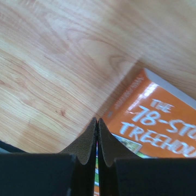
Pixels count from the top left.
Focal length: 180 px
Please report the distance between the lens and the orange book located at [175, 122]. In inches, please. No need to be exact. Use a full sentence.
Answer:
The camera sees the orange book located at [175, 122] at a depth of 6 in.
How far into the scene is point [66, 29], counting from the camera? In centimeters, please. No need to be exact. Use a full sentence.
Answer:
The distance between the lens and point [66, 29] is 15 cm.
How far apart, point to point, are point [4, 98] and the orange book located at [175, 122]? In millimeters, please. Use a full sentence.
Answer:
The straight-line distance between point [4, 98] and the orange book located at [175, 122] is 175 mm.
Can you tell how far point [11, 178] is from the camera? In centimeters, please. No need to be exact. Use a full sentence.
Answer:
Seen from the camera, point [11, 178] lies at a depth of 3 cm.
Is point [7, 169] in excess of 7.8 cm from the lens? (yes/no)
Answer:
no
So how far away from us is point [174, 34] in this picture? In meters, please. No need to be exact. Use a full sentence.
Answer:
The camera sees point [174, 34] at a depth of 0.15 m.
